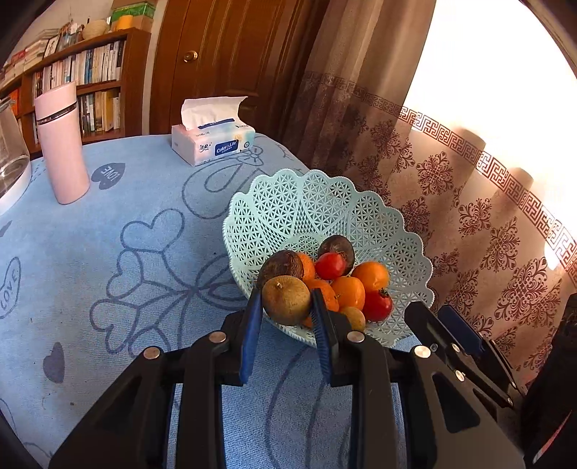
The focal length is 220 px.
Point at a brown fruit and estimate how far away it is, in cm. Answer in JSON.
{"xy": [285, 293], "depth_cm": 10.8}
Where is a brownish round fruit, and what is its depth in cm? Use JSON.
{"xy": [335, 243], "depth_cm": 21.9}
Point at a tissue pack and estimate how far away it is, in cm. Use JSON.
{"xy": [211, 131], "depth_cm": 30.8}
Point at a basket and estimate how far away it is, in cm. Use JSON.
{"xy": [287, 210], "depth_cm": 26.0}
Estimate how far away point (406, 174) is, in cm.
54.4
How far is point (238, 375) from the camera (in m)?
0.062
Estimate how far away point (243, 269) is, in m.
0.176
